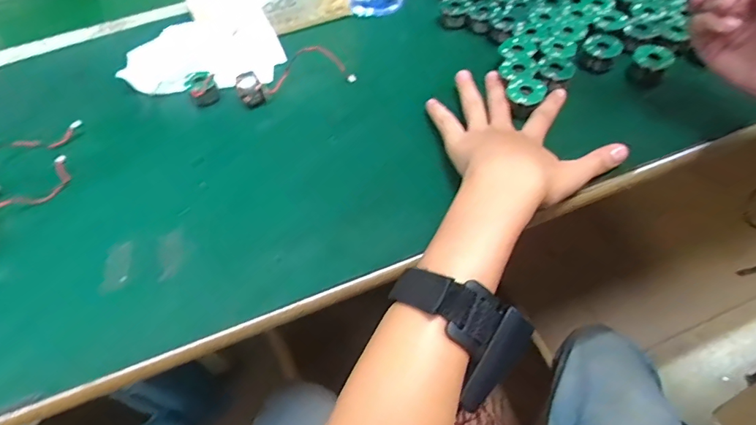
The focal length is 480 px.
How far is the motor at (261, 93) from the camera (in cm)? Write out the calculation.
Endpoints: (235, 88), (342, 61)
Physical size ≈ 10.1 cm
Size in pixels = √((342 - 235)² + (88 - 61)²) = 110 px
Depth = focal length · physical size / size in pixels = 480 · 10.1 / 110 = 44.1 cm
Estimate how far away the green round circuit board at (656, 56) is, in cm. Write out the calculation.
Endpoints: (634, 50), (673, 63)
Physical size ≈ 3.7 cm
Size in pixels = √((673 - 634)² + (63 - 50)²) = 41 px
Depth = focal length · physical size / size in pixels = 480 · 3.7 / 41 = 43.3 cm
